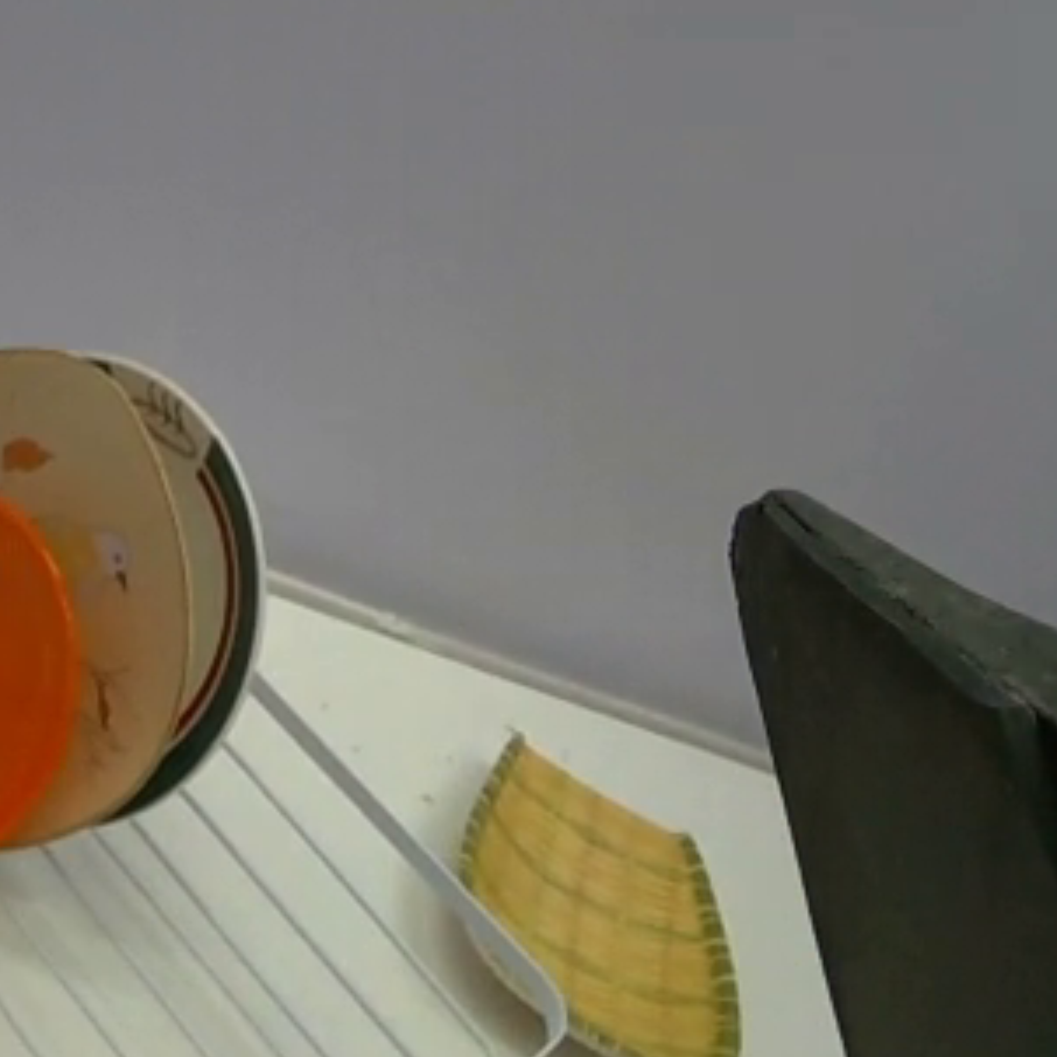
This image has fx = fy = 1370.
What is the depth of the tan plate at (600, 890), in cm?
73.1
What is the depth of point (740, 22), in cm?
76.4
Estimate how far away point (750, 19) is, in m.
0.764
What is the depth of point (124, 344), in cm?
80.7
